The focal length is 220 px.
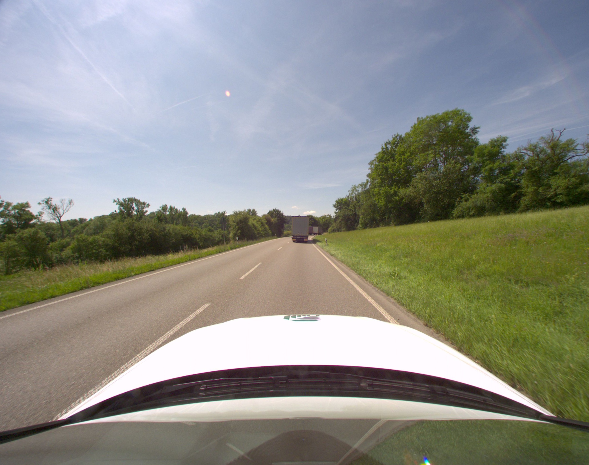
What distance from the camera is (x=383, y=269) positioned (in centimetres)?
752

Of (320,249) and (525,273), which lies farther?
(320,249)

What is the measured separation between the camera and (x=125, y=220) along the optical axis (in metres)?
41.5

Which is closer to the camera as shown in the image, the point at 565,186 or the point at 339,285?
the point at 339,285

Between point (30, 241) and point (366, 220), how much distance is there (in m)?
64.5

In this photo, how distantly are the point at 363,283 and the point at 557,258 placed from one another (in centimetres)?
497

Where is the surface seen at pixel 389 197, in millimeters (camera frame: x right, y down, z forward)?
(17307, -6301, 41871)

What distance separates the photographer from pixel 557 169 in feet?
64.1

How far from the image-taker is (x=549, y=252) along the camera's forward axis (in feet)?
19.4

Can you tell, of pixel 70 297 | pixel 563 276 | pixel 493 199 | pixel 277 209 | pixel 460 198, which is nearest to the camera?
pixel 563 276

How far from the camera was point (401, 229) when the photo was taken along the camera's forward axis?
23948 mm

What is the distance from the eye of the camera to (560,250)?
5981 mm

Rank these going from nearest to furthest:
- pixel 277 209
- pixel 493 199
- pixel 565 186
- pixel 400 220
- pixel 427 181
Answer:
1. pixel 565 186
2. pixel 493 199
3. pixel 427 181
4. pixel 400 220
5. pixel 277 209

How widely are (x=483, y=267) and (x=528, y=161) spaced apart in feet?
77.8

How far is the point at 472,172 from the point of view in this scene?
3036 cm

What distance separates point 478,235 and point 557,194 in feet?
61.2

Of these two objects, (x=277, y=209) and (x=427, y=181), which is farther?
(x=277, y=209)

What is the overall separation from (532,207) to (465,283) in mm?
24592

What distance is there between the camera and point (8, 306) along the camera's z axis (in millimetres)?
4682

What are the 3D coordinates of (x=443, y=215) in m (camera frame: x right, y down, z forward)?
(21.06, -2.27, 32.05)

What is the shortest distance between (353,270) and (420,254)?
3494 mm

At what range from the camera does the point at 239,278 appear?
7.35m

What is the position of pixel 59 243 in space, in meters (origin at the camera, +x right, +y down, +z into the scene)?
(-31.40, 1.61, 28.95)
